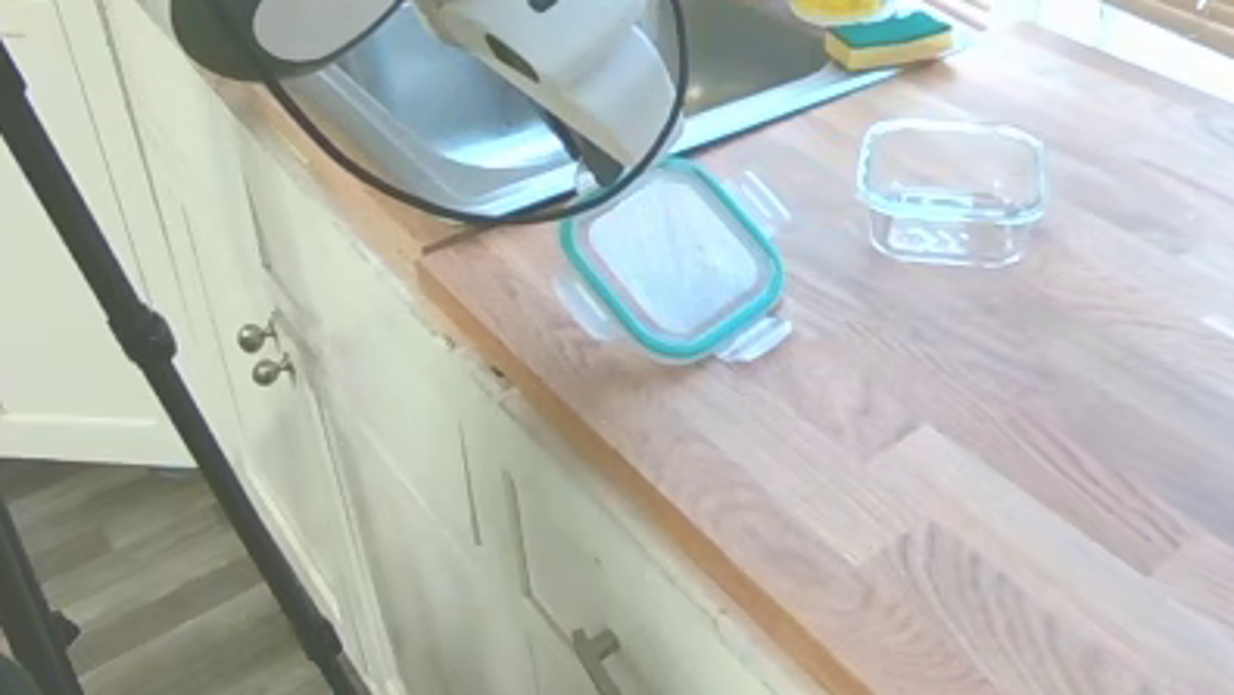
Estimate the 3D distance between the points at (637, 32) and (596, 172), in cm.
17.5
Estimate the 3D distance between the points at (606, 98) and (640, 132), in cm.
3.1
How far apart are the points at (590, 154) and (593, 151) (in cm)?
0.3
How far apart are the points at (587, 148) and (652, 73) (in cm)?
13.6
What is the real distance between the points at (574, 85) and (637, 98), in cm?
3.3
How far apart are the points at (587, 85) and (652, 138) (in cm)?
5.1
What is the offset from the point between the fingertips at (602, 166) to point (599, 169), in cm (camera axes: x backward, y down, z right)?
1.8, 0.2, 0.1
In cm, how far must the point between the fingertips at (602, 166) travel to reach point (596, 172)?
1.9
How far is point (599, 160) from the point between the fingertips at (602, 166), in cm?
2.5
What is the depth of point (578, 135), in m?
0.717
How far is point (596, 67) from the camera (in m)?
0.599
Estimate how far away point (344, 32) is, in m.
0.517
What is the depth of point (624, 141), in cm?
61.9
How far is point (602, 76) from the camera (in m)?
0.599
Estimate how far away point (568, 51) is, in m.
0.578
